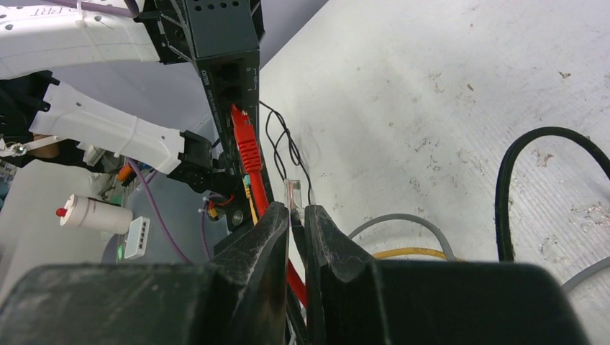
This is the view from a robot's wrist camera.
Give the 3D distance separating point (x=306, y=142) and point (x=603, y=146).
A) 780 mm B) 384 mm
B
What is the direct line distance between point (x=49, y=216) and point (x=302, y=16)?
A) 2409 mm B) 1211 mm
A
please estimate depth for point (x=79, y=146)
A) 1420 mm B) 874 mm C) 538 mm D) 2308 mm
A
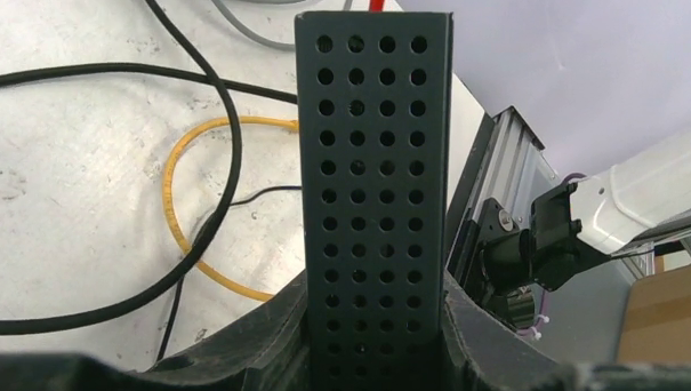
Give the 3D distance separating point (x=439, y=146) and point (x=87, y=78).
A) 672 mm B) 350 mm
B
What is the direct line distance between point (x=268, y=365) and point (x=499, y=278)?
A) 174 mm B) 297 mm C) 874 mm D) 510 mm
D
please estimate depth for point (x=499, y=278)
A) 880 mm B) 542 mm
B
